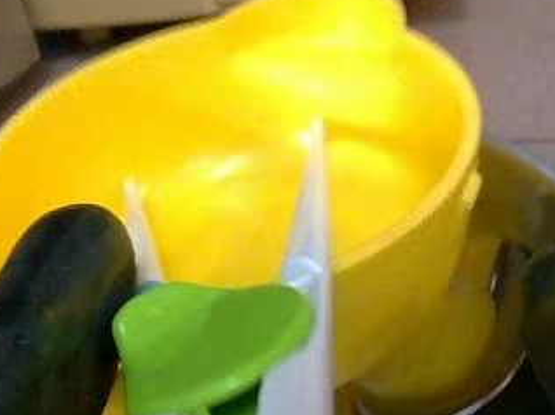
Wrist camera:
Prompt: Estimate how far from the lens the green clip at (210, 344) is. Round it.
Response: Close to 8 centimetres.

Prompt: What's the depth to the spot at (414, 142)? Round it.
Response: Maybe 17 centimetres.

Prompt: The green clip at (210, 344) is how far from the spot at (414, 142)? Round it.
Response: Looks like 11 centimetres.

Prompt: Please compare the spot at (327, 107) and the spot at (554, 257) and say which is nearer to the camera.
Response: That's the spot at (554, 257).

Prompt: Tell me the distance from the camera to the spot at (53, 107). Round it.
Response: Somewhere near 17 centimetres.

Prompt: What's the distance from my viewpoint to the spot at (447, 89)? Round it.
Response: 16 centimetres from the camera.

